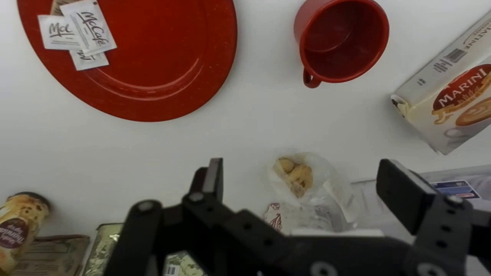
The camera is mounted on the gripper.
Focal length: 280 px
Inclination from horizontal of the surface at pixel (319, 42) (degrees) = 2°
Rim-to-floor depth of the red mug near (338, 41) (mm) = 81 millimetres
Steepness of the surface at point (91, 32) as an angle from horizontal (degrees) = 16°
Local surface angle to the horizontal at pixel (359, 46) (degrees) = 86°
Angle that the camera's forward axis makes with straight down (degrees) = 35°
